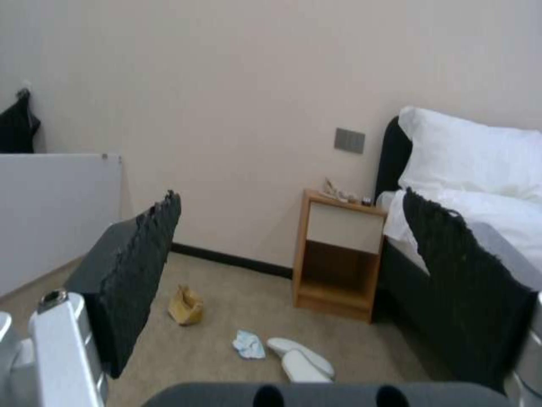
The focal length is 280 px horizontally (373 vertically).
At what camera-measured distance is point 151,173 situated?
1.638 m

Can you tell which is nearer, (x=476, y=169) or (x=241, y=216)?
(x=476, y=169)

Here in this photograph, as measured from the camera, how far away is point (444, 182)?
1313mm

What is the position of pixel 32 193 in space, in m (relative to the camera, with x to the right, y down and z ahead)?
(-0.928, -0.028, 1.053)

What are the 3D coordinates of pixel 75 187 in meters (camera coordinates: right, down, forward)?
(-0.919, -0.056, 1.274)

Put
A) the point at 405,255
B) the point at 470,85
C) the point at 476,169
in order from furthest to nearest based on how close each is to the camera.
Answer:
the point at 470,85 → the point at 476,169 → the point at 405,255

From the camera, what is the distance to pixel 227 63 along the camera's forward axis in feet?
5.122

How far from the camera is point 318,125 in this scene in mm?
1599

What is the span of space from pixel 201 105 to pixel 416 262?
125.7 cm

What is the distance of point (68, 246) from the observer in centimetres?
126.5

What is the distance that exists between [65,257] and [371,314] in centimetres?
149.5

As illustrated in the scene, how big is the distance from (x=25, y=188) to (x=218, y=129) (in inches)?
35.20

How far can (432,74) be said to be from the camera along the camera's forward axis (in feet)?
5.038

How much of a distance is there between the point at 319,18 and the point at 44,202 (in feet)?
4.837

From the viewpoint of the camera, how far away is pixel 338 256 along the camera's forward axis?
5.157 feet

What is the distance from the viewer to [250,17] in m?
1.526

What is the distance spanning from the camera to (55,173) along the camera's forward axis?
3.762 feet

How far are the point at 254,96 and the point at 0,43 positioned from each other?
147.4 cm

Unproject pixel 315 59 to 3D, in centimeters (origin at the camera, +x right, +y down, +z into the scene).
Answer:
(25.0, -61.4, 155.0)

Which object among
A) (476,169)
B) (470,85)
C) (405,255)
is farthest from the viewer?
(470,85)

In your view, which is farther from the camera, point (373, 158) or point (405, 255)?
point (373, 158)

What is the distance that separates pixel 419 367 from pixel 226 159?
4.057ft
